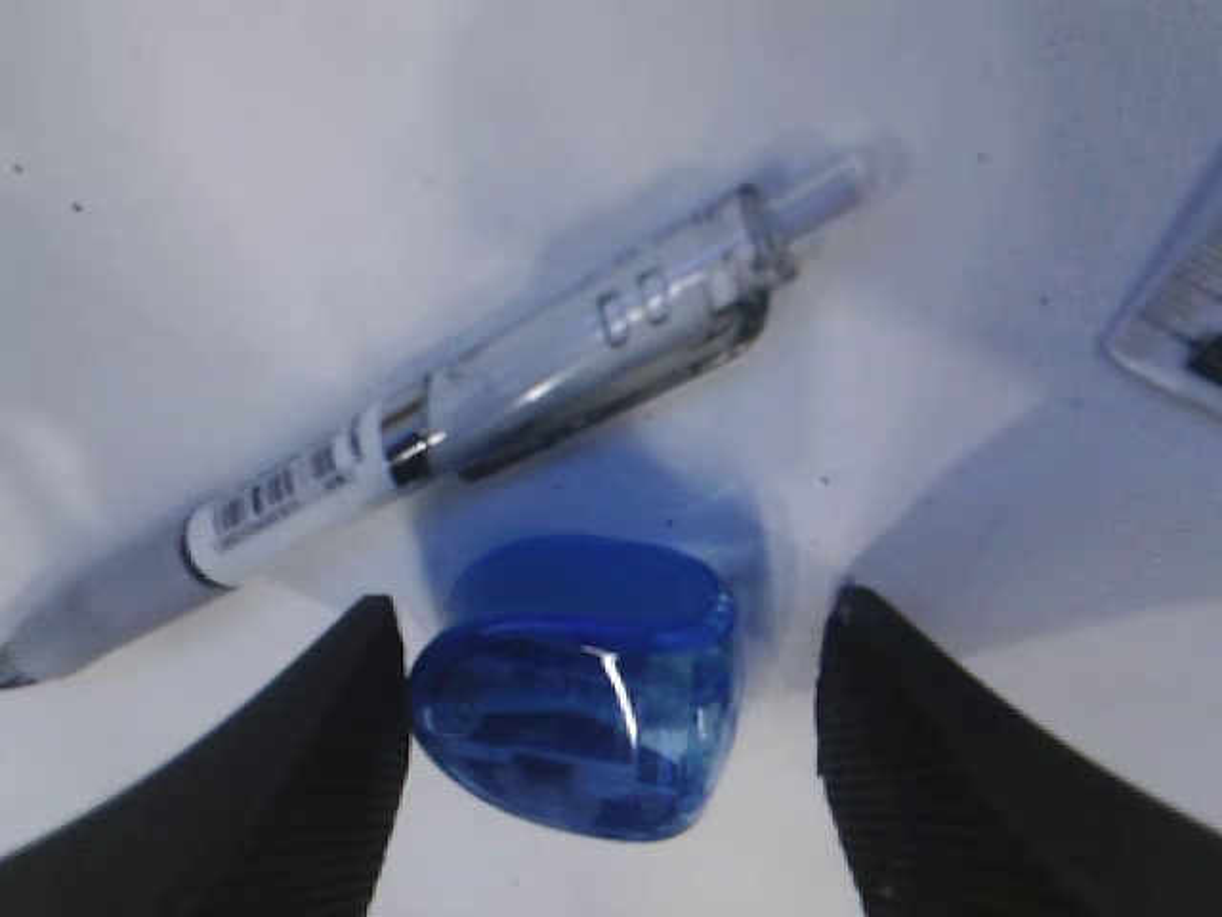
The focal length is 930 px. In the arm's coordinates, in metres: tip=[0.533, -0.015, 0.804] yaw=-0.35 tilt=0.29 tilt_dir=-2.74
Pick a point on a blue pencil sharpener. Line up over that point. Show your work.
Blue pencil sharpener: pixel (575, 702)
Spot straight below the gripper: (606, 618)
Offset right in the picture ≈ -0.002 m
Offset up in the picture ≈ -0.002 m
Picture right, in the arm's axes = (cos(yaw), sin(yaw)) = (cos(-0.35), sin(-0.35)) = (0.939, -0.343)
Picture up, in the arm's axes = (-sin(yaw), cos(yaw)) = (0.343, 0.939)
Move = offset right × picture right + offset up × picture up = -0.002 × (0.939, -0.343) + (-0.002) × (0.343, 0.939) = (-0.003, -0.001) m
Goal = tip + move = (0.533, -0.015) + (-0.003, -0.001) = (0.530, -0.016) m
Length of the move = √((-0.003)² + (-0.001)²) = 0.003 m
Already lined up (within 0.02 m)? 0.003 < 0.02, so yes
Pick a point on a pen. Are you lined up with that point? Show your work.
Pen: pixel (676, 306)
Spot straight below the gripper: (606, 618)
Offset right in the picture ≈ 0.007 m
Offset up in the picture ≈ 0.046 m
Picture right, in the arm's axes = (cos(yaw), sin(yaw)) = (cos(-0.35), sin(-0.35)) = (0.939, -0.343)
Picture up, in the arm's axes = (-sin(yaw), cos(yaw)) = (0.343, 0.939)
Move = offset right × picture right + offset up × picture up = 0.007 × (0.939, -0.343) + 0.046 × (0.343, 0.939) = (0.022, 0.041) m
Goal = tip + move = (0.533, -0.015) + (0.022, 0.041) = (0.555, 0.026) m
Length of the move = √(0.022² + 0.041²) = 0.047 m
Lined up (within 0.02 m)? 0.047 ≥ 0.02, so no
